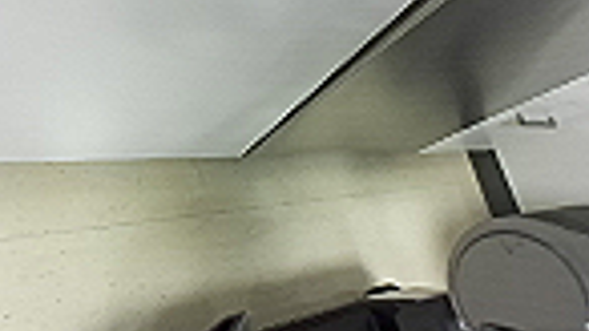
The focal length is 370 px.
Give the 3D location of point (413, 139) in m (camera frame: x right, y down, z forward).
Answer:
(0.326, -0.072, 0.999)

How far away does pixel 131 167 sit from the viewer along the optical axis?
75.1cm

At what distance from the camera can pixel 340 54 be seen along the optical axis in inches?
19.59

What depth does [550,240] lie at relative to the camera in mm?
259

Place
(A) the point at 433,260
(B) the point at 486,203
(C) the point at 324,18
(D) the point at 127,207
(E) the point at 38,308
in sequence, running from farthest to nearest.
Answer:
(B) the point at 486,203, (A) the point at 433,260, (D) the point at 127,207, (E) the point at 38,308, (C) the point at 324,18

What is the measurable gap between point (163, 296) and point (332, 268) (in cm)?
41.9

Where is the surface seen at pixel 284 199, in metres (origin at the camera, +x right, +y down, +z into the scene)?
(-0.025, 0.087, 0.926)

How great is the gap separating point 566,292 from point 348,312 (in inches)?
17.36

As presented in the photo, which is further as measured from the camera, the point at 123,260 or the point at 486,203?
the point at 486,203

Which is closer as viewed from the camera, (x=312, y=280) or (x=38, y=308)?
(x=38, y=308)

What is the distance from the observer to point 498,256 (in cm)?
29.4

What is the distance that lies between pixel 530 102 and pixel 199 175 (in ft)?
2.778

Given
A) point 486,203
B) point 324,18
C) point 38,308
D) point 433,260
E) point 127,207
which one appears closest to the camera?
point 324,18

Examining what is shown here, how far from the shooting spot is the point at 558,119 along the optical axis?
1.200 m

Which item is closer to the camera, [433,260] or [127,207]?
[127,207]

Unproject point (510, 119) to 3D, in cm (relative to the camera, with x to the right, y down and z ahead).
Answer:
(60.8, -13.1, 102.3)

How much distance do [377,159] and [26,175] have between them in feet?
2.994

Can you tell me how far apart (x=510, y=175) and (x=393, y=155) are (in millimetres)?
510

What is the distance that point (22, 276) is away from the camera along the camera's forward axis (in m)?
0.603

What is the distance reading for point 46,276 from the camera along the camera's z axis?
0.619 meters

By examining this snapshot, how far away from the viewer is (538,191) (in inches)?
51.21

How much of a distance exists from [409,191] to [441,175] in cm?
22.1

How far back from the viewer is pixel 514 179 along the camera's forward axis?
1366 millimetres
